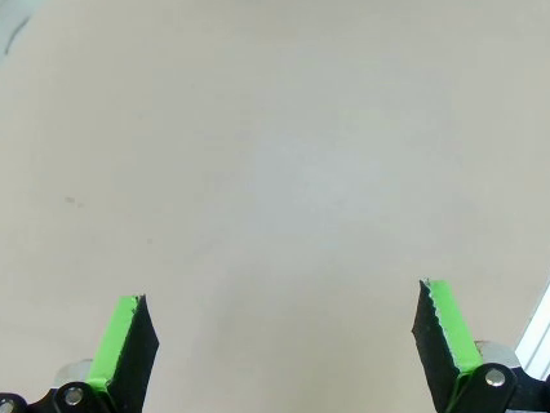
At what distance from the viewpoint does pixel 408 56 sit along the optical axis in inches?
16.62

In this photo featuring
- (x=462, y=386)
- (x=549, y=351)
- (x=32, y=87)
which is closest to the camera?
(x=462, y=386)

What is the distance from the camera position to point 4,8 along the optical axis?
56.59 inches

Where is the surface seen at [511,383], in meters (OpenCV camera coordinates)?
(0.053, 0.041, 0.091)

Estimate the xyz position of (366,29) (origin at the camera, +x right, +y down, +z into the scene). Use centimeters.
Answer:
(8.9, -17.2, 42.7)

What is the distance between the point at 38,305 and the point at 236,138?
261 mm

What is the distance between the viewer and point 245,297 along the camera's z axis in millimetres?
413

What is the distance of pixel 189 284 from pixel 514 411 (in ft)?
1.161

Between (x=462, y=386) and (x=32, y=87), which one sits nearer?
(x=462, y=386)

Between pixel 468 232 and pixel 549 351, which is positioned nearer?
pixel 468 232

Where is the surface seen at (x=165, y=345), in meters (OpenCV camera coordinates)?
(-0.101, 0.129, 0.414)

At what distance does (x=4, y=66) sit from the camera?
0.449 meters

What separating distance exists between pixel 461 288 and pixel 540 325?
22.3 cm

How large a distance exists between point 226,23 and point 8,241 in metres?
0.317

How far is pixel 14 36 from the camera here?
143.0 cm

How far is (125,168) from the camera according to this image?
430mm

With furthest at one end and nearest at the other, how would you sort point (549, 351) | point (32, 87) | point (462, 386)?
point (549, 351) > point (32, 87) > point (462, 386)

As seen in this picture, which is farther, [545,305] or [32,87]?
[545,305]

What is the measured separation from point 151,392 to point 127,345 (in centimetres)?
33.1

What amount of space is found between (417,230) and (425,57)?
6.57 inches

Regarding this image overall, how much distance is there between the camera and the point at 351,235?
41.2 cm

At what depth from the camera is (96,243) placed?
16.75 inches

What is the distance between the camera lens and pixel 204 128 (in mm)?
428
